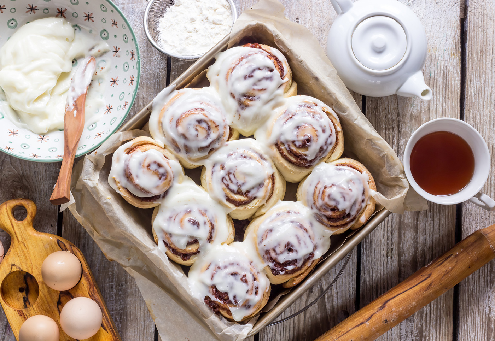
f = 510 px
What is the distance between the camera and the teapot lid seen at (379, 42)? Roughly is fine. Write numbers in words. Fifty-one centimetres.
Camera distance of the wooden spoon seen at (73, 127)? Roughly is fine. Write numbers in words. Fifty-two centimetres.
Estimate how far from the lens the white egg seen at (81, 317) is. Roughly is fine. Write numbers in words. Fifty-three centimetres.
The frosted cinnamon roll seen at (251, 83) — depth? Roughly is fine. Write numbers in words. Fifty centimetres.
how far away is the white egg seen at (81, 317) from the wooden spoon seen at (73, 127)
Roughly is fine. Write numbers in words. Twenty centimetres.
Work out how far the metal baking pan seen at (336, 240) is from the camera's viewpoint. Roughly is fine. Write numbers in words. Fifty-four centimetres.
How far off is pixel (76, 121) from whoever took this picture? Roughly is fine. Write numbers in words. Fifty-two centimetres.
